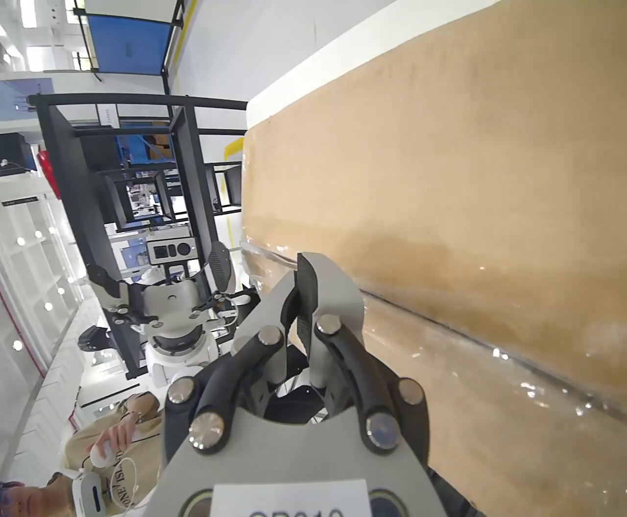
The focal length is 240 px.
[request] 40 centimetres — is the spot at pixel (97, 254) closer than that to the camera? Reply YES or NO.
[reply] NO
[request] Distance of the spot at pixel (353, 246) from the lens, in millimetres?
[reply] about 147 millimetres
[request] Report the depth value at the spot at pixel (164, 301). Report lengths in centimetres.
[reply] about 26.0 centimetres
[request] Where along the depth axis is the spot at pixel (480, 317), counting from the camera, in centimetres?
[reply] about 9.5 centimetres
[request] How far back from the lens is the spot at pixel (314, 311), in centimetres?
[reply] about 9.4 centimetres
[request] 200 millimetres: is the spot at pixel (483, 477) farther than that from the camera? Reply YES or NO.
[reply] NO
